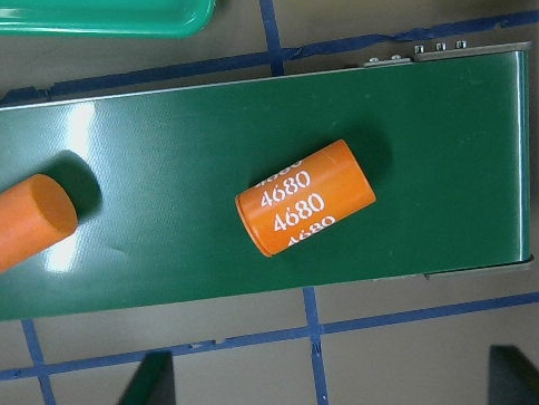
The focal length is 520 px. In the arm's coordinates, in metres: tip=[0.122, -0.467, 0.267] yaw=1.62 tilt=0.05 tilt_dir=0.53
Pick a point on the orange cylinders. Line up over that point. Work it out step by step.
Orange cylinders: pixel (305, 199)
Going straight down, the gripper lands at: (302, 221)
Offset right in the picture: about 0.003 m
Offset up in the picture: about 0.015 m
Picture right, in the arm's axes = (cos(yaw), sin(yaw)) = (cos(1.62), sin(1.62)) = (-0.049, 0.999)
Picture up, in the arm's axes = (-sin(yaw), cos(yaw)) = (-0.999, -0.049)
Move = offset right * picture right + offset up * picture up = 0.003 * (-0.049, 0.999) + 0.015 * (-0.999, -0.049) = (-0.015, 0.002) m
Goal = tip + move = (0.122, -0.467) + (-0.015, 0.002) = (0.107, -0.465) m
Length of the move = sqrt((-0.015)^2 + 0.002^2) = 0.015 m
Lined up already (within 0.02 m)? 0.015 < 0.02, so yes
